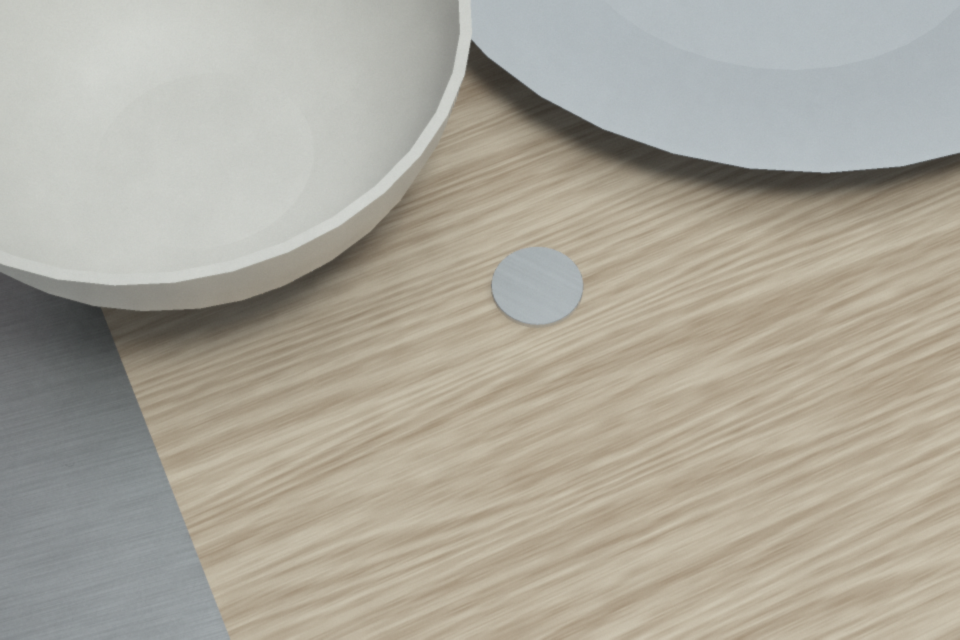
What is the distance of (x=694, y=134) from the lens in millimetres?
417

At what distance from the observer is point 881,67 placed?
0.445 m

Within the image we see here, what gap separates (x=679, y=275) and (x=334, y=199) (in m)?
0.098

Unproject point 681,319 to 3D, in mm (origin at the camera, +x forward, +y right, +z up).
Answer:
(409, 54, 0)

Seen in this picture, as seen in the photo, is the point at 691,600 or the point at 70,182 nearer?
the point at 691,600

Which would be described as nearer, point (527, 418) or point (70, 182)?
point (527, 418)

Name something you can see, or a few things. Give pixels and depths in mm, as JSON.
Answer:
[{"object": "coin", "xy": [537, 287], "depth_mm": 413}]

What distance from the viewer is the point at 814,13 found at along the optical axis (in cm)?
45.8

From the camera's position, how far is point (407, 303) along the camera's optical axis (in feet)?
1.355

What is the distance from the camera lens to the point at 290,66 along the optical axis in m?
0.449

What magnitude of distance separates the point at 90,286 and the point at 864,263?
0.207 metres

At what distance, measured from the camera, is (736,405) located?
395 mm

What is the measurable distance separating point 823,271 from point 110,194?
0.200m

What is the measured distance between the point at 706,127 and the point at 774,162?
0.076 ft

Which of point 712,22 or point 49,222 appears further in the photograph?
point 712,22

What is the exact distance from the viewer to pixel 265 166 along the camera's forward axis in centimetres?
43.3

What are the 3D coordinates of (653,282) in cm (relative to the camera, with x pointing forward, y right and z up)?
(41.5, 4.7, 1.0)

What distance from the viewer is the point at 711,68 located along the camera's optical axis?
44.6 cm
